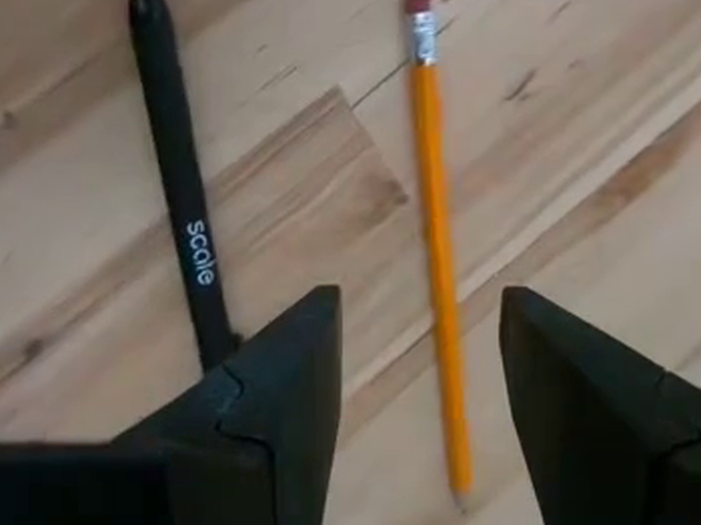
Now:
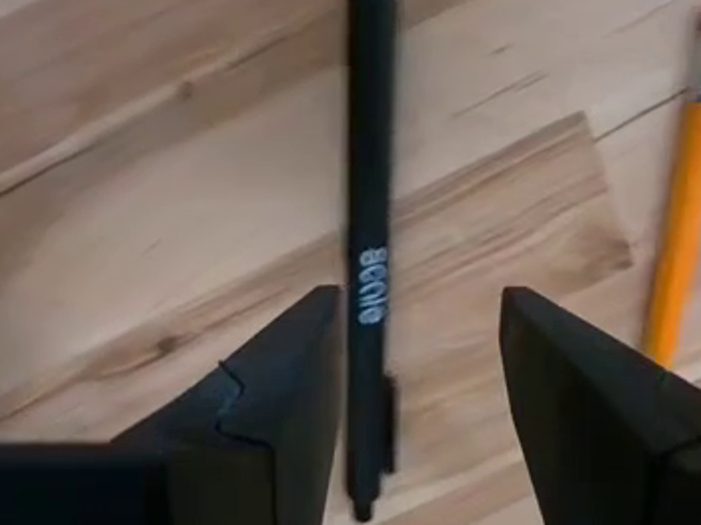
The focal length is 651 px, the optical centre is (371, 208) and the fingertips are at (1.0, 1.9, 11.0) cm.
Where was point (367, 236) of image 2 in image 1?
[188, 216]
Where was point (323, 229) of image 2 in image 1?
[150, 217]
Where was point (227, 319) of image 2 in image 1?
[84, 312]
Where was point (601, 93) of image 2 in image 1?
[347, 70]
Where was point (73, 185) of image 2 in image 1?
out of view
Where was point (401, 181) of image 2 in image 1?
[207, 166]
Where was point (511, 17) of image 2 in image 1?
[264, 23]
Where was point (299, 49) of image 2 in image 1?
[100, 71]
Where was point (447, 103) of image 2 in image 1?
[230, 97]
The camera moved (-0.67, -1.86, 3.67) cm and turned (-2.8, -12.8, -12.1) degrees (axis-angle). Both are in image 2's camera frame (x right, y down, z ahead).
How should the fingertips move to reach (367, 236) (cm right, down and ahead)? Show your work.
In image 1: (188, 216)
Lens distortion: small
Corrected for the turn = (188, 216) rotated by (2.8, 12.8, 12.1) degrees = (342, 162)
Disparity in y = 162 - 236 = -74 px
Pixels from centre = 162 - 208 = -46 px
Depth = (focal length * move down - pixels from centre * move ahead) / disparity = (651 * (-1.86) - (-46) * 3.67) / (-74) = (-1210.86 - (-168.82)) / (-74) = -1042.04 / (-74) = 14.1 cm
Right of the camera = (x - centre x) * depth / focal length = (367 - 371) * 14.1 / 651 = -0.1 cm
Down from the camera = (y - centre y) * depth / focal length = (236 - 208) * 14.1 / 651 = 0.6 cm
Offset = (right, down, depth) - fingertips = (-0.1, 0.6, 14.1) - (1.0, 1.9, 11.0) = (-1.1, -1.3, 3.1) cm
Would closing now pinch that exact spot? no
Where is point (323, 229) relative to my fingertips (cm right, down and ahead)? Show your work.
In image 1: (150, 217)
Lens distortion: small
Corrected for the turn = (150, 217) rotated by (2.8, 12.8, 12.1) degrees = (308, 156)
Disparity in y = 156 - 229 = -73 px
Pixels from centre = 156 - 208 = -52 px
Depth = (focal length * move down - pixels from centre * move ahead) / disparity = (651 * (-1.86) - (-52) * 3.67) / (-73) = (-1210.86 - (-190.84)) / (-73) = -1020.02 / (-73) = 14.0 cm
Right of the camera = (x - centre x) * depth / focal length = (323 - 371) * 14.0 / 651 = -1.0 cm
Down from the camera = (y - centre y) * depth / focal length = (229 - 208) * 14.0 / 651 = 0.5 cm
Offset = (right, down, depth) - fingertips = (-1.0, 0.5, 14.0) - (1.0, 1.9, 11.0) = (-2.0, -1.4, 3.0) cm
Would closing now pinch that exact spot? no
